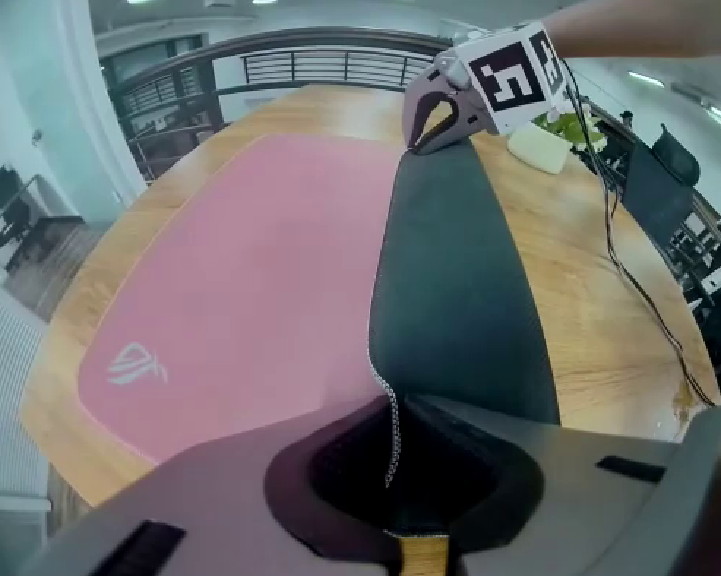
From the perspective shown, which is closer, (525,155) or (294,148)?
(294,148)

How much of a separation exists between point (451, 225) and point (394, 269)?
52mm

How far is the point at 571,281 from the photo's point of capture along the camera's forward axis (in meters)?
0.185

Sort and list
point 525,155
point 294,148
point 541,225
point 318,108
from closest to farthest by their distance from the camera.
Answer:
1. point 541,225
2. point 294,148
3. point 525,155
4. point 318,108

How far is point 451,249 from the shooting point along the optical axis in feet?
0.429

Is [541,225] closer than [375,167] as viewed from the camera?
No

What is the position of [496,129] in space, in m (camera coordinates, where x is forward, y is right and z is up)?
(0.174, 0.136, 0.167)

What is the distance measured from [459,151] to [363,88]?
2.329ft

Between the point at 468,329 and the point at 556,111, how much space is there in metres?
0.527

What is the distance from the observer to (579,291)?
6.98 inches

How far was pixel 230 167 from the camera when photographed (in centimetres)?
26.5

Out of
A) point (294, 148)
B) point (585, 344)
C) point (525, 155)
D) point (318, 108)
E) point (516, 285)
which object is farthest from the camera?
point (318, 108)

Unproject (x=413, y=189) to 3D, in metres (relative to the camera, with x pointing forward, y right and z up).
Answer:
(0.163, 0.040, 0.079)

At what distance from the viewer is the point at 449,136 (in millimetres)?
233

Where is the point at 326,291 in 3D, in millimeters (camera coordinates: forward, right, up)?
(135, -20, -2)

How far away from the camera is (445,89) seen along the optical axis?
0.604 ft

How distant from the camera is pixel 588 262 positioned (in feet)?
0.678

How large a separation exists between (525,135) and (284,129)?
1.632 feet

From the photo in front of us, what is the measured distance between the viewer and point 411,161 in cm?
20.4

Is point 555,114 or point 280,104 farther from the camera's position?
point 280,104

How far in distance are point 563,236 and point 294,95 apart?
2.482 ft

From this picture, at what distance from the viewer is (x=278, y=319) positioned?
0.130 m

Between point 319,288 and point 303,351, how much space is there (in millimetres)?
38
